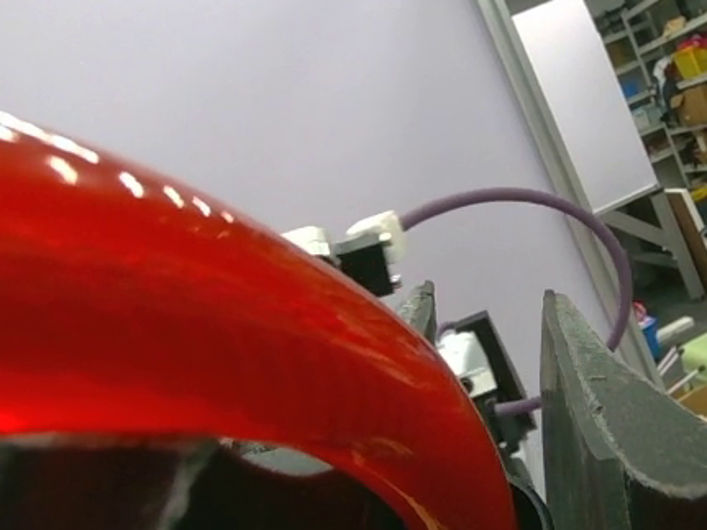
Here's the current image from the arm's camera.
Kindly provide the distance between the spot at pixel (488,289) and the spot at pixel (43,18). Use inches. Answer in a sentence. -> The vector from the spot at pixel (488,289) to the spot at pixel (43,18) has a length of 21.7 in.
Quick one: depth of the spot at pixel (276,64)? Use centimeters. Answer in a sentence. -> The spot at pixel (276,64) appears at a camera distance of 79.9 cm.
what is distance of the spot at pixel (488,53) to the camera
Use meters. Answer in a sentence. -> The z-distance from the camera to the spot at pixel (488,53) is 0.806 m.
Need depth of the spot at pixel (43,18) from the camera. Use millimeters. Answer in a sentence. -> Along the camera's viewing axis, the spot at pixel (43,18) is 788 mm out.
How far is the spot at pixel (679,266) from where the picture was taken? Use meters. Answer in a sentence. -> The estimated depth of the spot at pixel (679,266) from the camera is 3.822 m.
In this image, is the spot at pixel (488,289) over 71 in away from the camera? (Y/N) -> N
